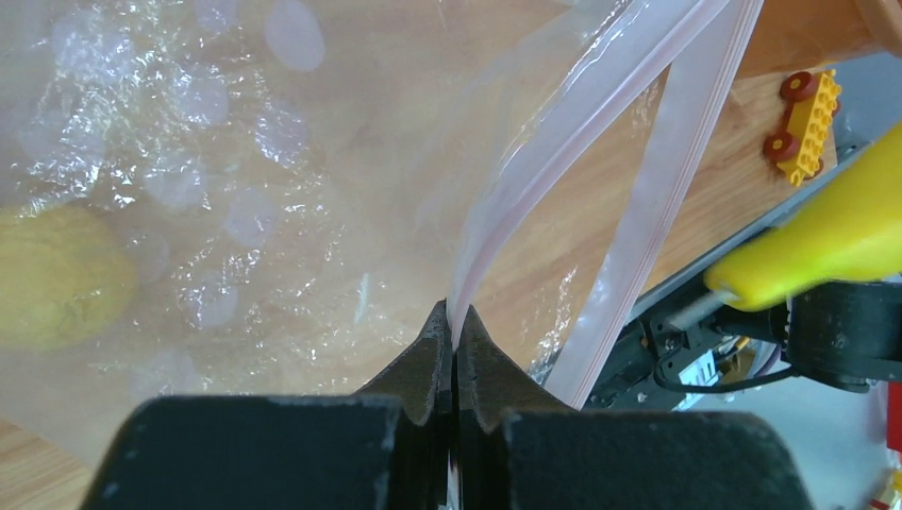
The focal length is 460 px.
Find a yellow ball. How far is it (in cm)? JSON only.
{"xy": [67, 268], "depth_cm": 22.5}
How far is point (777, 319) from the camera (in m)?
0.382
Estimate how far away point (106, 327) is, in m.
0.234
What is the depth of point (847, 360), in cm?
31.7
